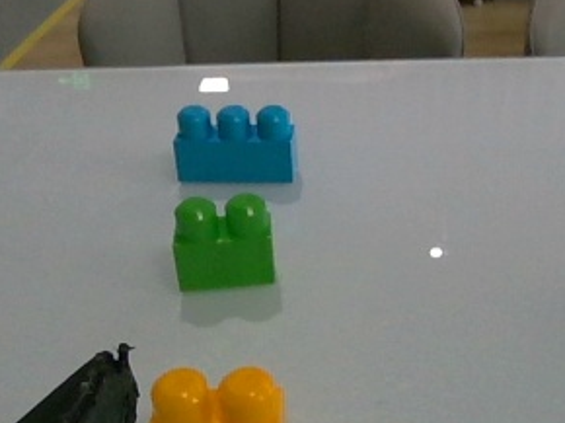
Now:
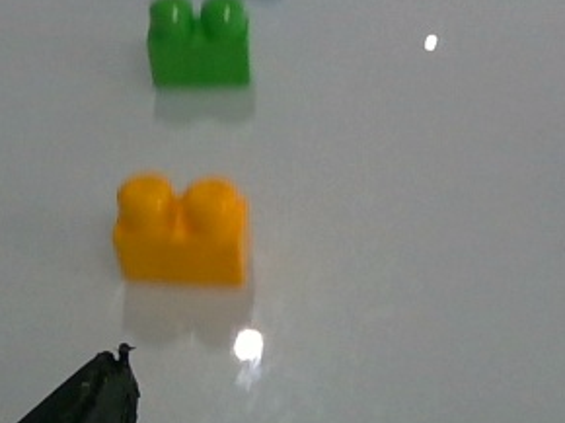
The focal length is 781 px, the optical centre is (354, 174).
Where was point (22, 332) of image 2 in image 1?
out of view
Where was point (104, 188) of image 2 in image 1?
hidden
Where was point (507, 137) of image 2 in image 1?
[535, 312]
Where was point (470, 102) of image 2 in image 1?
[493, 282]
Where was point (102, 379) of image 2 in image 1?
on the gripper
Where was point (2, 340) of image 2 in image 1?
out of view
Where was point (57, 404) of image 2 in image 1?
on the gripper
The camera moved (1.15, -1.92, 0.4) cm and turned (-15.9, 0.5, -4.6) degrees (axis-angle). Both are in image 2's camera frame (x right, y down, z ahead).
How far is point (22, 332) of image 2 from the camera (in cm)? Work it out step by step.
In image 1: out of view, so can't triangulate
Depth ≈ 38.4 cm
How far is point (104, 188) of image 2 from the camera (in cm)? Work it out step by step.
In image 1: hidden, so can't triangulate
Depth ≈ 45.4 cm
